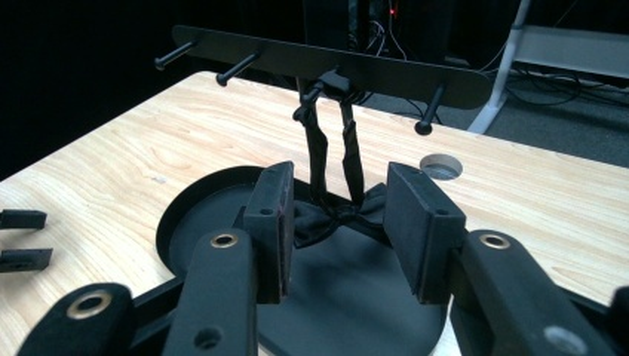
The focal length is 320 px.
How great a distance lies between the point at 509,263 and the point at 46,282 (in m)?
0.433

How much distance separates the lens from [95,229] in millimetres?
388

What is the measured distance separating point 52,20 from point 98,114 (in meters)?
0.312

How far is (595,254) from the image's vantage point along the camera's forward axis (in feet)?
0.941

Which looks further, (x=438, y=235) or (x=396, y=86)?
(x=396, y=86)

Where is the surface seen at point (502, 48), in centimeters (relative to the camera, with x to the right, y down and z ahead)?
(93.0, -64.0, 158.2)

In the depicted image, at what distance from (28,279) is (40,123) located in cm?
88.8

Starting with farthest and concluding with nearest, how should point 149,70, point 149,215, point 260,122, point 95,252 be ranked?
point 149,70
point 260,122
point 149,215
point 95,252

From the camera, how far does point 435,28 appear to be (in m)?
1.443

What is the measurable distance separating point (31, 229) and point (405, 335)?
0.454 metres

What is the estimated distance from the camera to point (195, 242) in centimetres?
35.0

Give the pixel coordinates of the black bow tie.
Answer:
(337,215)

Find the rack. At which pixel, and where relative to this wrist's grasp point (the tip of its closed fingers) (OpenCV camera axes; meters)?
(327,63), offset (0.000, -0.081, 0.098)

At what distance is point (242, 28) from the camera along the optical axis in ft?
5.375

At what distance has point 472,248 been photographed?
0.217ft

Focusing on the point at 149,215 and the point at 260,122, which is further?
the point at 260,122

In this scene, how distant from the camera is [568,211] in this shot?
1.059 feet

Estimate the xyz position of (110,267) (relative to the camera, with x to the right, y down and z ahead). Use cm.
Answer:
(-21.7, 9.6, 34.2)

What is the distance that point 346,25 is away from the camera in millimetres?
1527
